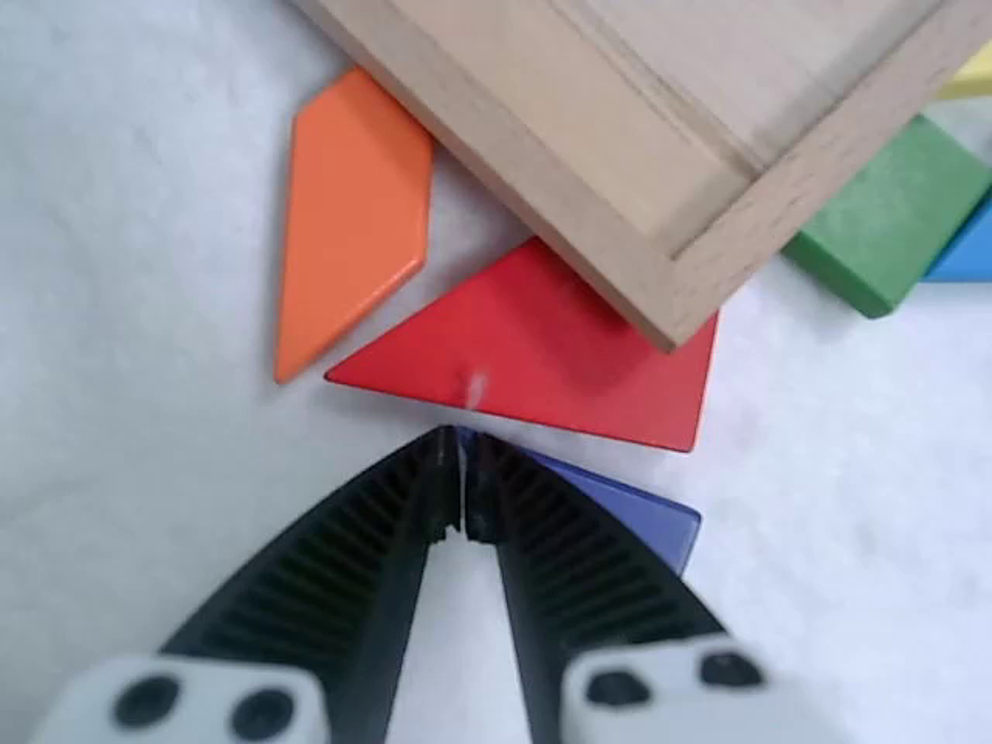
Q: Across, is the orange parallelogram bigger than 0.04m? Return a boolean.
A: False
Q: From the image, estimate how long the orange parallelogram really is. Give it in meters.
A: About 0.051m.
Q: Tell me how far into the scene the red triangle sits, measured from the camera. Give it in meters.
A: About 0.137m.
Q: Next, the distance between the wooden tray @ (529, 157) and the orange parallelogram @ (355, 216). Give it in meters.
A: About 0.035m.
